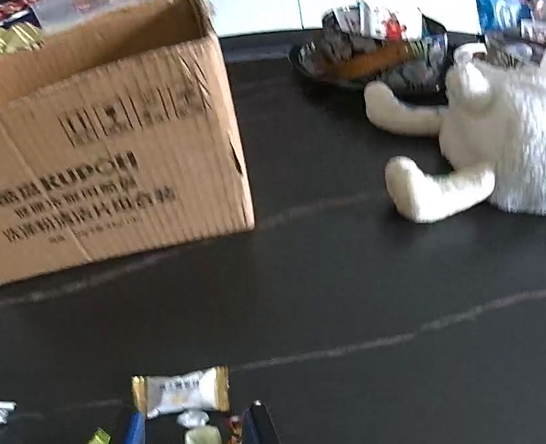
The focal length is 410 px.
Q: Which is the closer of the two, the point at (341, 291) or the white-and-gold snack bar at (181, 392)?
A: white-and-gold snack bar at (181, 392)
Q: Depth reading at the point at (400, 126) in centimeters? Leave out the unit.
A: 37.6
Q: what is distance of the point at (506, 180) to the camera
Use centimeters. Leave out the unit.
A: 28.1
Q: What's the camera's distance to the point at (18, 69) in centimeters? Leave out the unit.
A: 29.9
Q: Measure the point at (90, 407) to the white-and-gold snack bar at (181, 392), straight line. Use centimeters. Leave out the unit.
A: 6.5
